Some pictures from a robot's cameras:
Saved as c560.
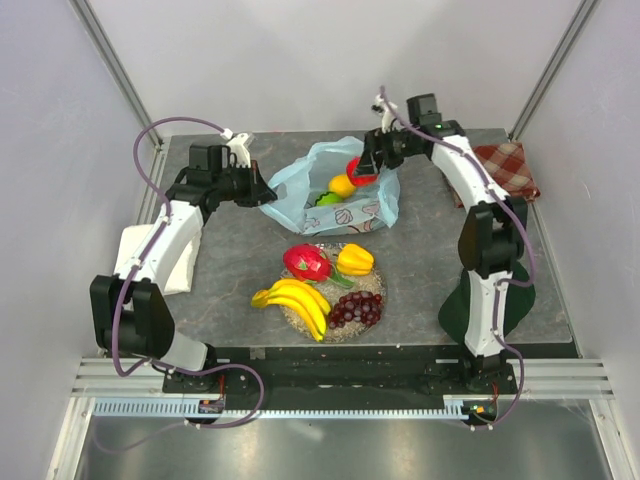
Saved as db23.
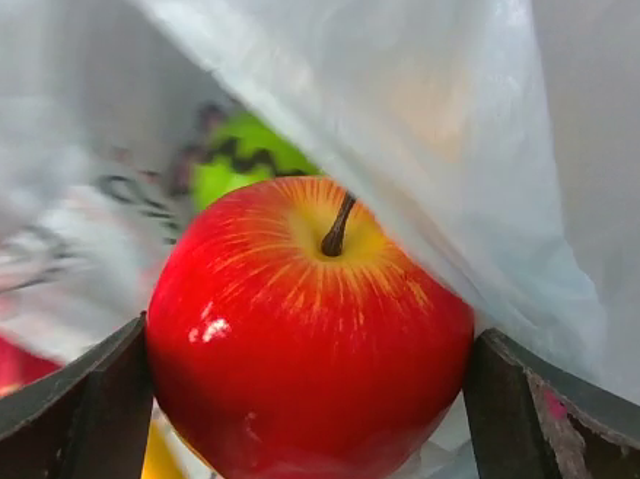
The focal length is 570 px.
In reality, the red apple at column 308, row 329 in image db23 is 2.8 in wide.
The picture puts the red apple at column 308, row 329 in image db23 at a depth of 4.4 in.
